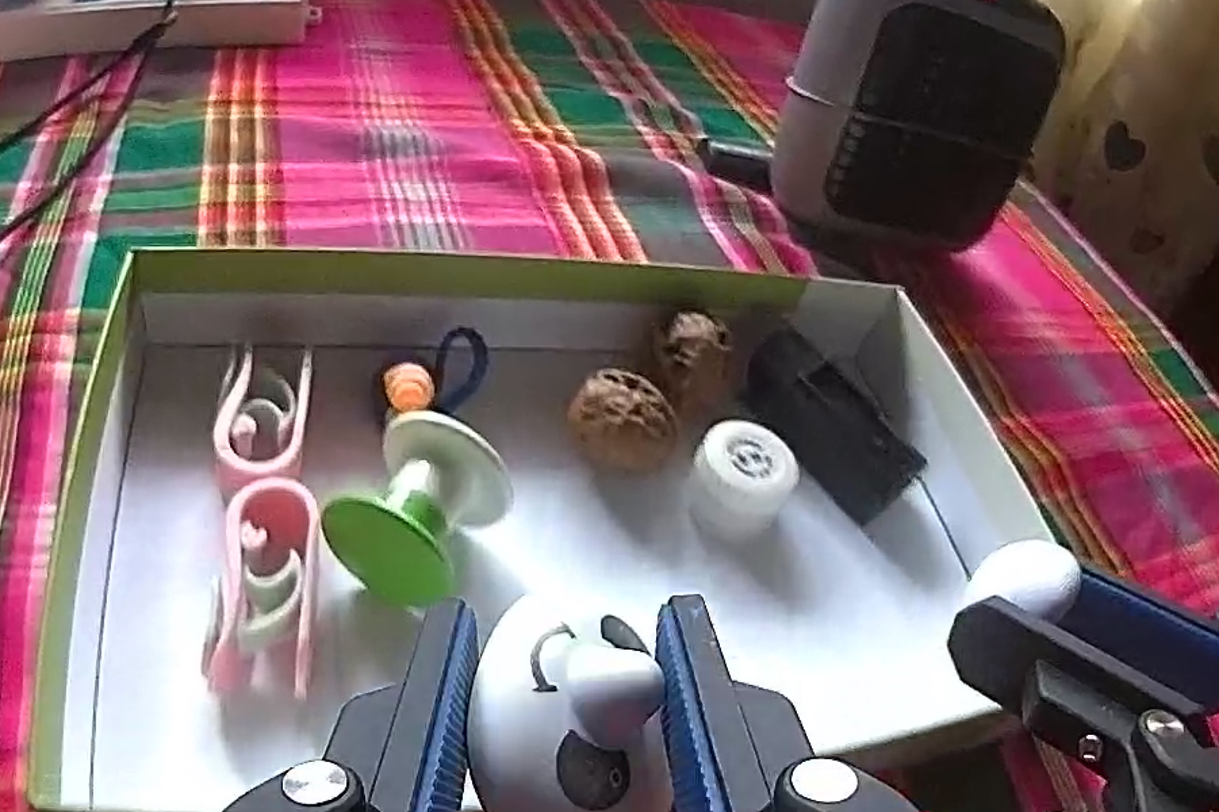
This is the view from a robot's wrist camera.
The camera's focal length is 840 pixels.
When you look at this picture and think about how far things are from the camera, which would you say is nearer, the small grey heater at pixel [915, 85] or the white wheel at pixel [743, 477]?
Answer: white wheel
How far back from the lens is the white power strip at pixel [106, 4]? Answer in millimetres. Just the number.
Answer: 323
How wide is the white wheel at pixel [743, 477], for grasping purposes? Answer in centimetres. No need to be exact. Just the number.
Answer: 3
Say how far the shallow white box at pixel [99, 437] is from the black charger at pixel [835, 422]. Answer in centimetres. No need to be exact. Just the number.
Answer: 19
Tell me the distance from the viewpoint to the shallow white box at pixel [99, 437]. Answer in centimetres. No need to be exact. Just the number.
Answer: 17
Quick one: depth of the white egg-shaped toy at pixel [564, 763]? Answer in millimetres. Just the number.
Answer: 102
